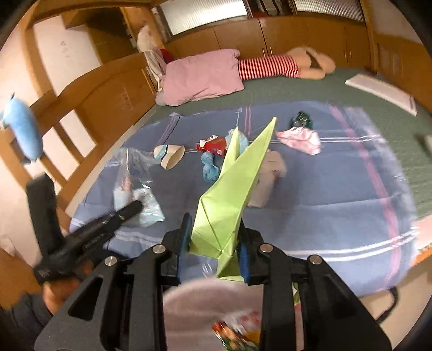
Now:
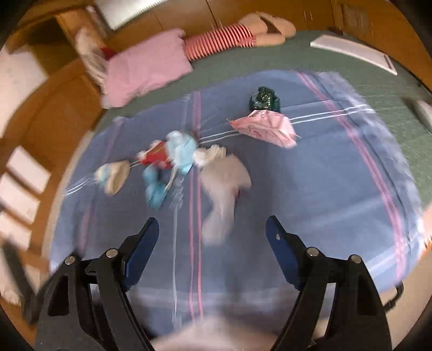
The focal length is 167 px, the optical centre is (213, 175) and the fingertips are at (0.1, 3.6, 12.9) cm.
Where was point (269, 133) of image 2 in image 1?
[302, 143]
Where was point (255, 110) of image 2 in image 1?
[294, 126]
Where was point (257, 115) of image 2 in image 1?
[295, 130]
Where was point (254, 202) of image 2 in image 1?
[286, 186]
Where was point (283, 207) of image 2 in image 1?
[307, 192]
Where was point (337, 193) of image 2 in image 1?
[346, 191]
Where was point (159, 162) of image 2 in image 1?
[215, 150]
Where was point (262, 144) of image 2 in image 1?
[296, 151]
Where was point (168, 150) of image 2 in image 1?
[226, 142]
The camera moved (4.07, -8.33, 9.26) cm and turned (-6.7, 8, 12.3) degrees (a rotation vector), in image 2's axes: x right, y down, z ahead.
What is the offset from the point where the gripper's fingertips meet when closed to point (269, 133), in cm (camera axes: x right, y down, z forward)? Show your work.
Match in image 1: (302, 143)
Lens distortion: too large to triangulate
Estimated depth ≈ 27.2 cm
Right of the camera ≈ 9.6 cm
Down from the camera ≈ -7.3 cm
Offset = (right, down, depth) - fingertips = (9.6, -7.3, 27.2) - (0.1, 3.6, 12.9) = (9.5, -10.9, 14.3) cm
Would closing now pinch that exact spot? no
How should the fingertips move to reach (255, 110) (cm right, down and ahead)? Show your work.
Match in image 1: (294, 126)
Lens distortion: too large to triangulate
Estimated depth ≈ 30.2 cm
Right of the camera ≈ 8.2 cm
Down from the camera ≈ -12.9 cm
Offset = (right, down, depth) - fingertips = (8.2, -12.9, 30.2) - (0.1, 3.6, 12.9) = (8.1, -16.5, 17.3) cm
Would closing now pinch that exact spot? no
